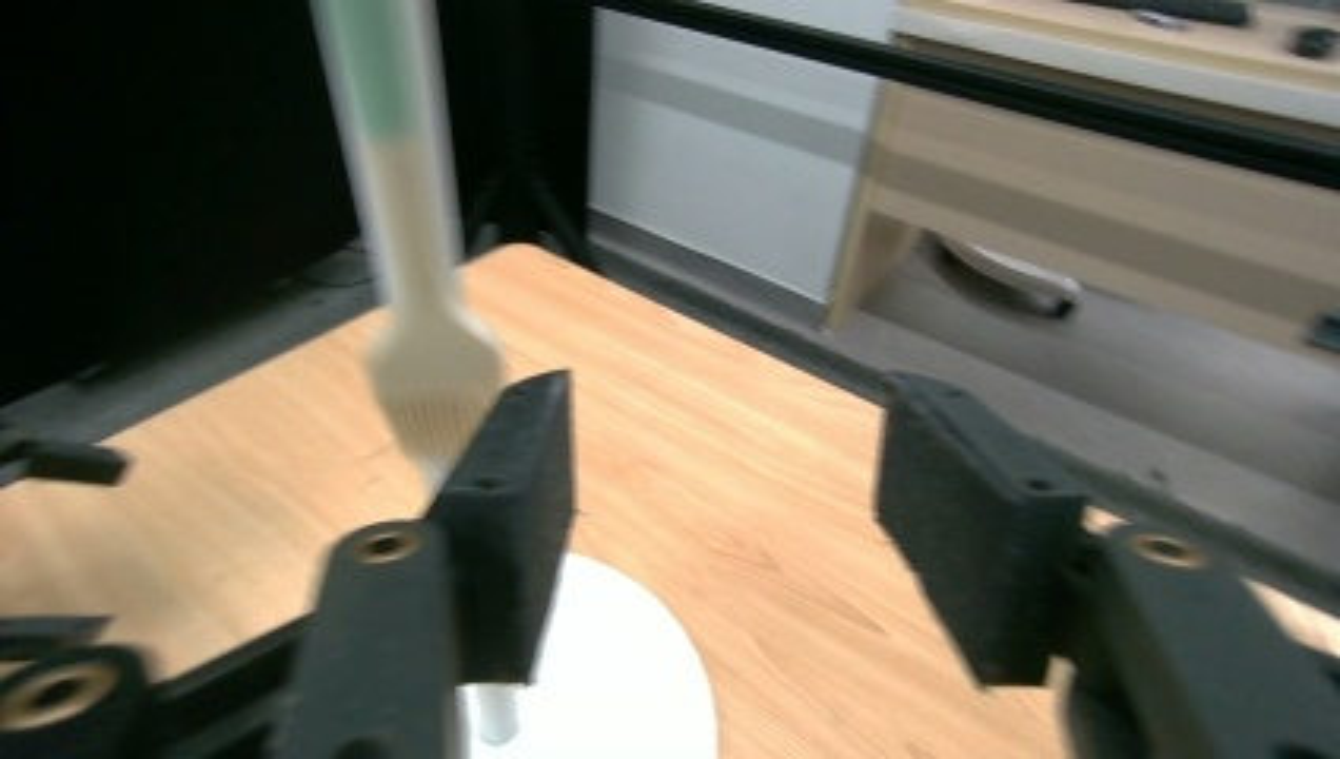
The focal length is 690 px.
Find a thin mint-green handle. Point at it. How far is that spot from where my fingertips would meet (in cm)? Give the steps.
Where the fingertips would meet: pixel (723, 419), depth ~ 11.2 cm
Thin mint-green handle: pixel (383, 96), depth ~ 12.9 cm
Ahead = object depth - fingertip depth = 12.9 - 11.2 = 1.7 cm
Right of the fingertips ~ -6.3 cm
Down from the fingertips ~ -6.0 cm
Distance = sqrt(ahead**2 + right**2 + down**2) = sqrt(1.7**2 + (-6.3)**2 + (-6.0)**2) = 8.9 cm
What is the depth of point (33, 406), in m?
1.29
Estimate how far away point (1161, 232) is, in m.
1.17
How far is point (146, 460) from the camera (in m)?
0.46
